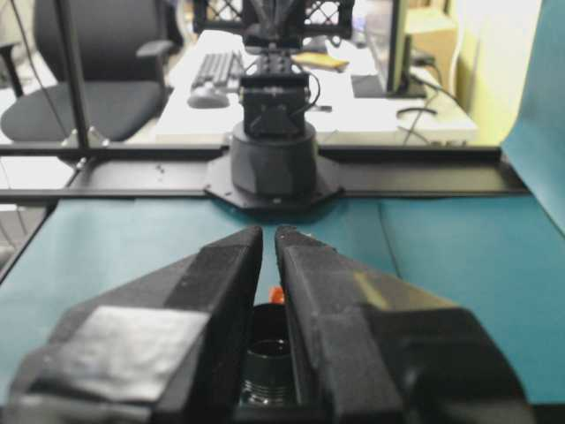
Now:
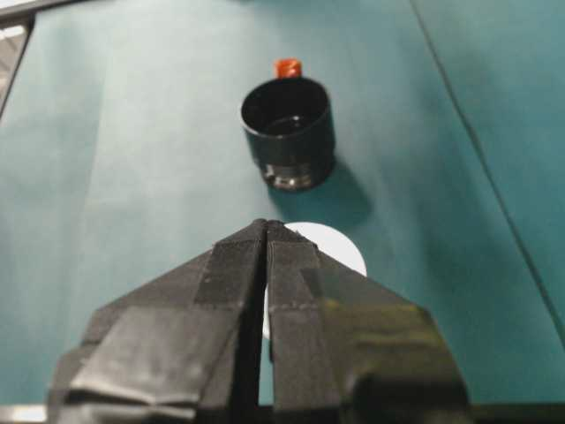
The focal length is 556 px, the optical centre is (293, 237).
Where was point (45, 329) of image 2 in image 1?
out of view
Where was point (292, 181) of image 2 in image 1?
[266, 401]
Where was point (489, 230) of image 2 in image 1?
out of view
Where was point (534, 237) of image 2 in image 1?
out of view
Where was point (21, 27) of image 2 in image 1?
[41, 209]
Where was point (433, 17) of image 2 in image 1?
[411, 274]
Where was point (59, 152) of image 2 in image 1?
[46, 328]
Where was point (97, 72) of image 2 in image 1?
[102, 263]
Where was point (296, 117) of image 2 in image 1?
[278, 341]
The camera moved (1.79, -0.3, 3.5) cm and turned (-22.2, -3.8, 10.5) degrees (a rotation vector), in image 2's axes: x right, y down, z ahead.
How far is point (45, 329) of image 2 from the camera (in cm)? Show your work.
Match in image 1: out of view, so can't triangulate
Estimated depth ≈ 41.4 cm
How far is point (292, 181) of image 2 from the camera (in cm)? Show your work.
Match in image 1: (266, 401)
Lens distortion: small
Corrected for the turn = (266, 401) rotated by (22.2, 3.8, -10.5) degrees = (313, 181)
Shift in x = 313 − 292 = 21 px
Pixels from centre = 313 − 293 = 20 px
Depth = (focal length × move right − pixels from centre × move ahead) ÷ shift = (556 × 1.79 − 20 × 3.5) ÷ 21 = (995.24 − 70) ÷ 21 = 925.24 ÷ 21 = 44.1 cm
